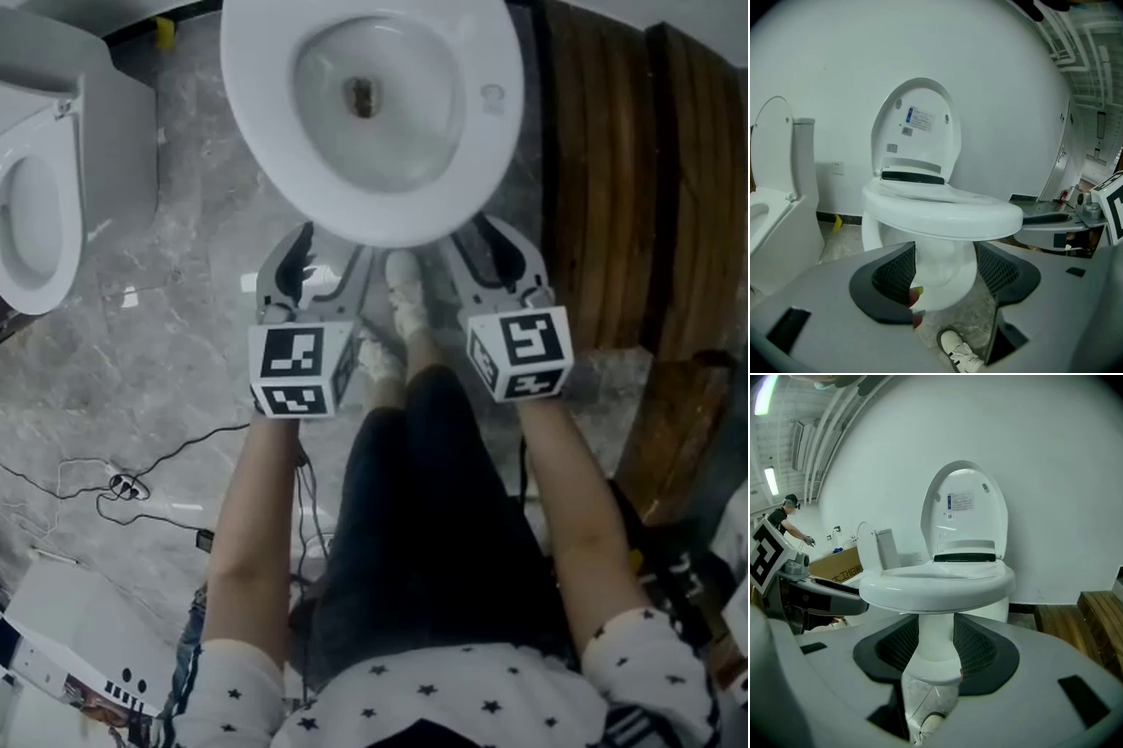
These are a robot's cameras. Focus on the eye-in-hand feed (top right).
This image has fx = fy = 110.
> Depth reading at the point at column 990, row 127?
72.5 cm
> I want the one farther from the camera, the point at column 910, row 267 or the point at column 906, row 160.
The point at column 906, row 160
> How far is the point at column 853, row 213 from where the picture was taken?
70.2 cm
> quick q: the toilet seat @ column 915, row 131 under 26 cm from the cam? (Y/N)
N
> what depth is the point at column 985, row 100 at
63.1 cm
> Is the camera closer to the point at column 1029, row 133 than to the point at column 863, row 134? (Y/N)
N
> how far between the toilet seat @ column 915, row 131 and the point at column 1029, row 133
116.5 cm
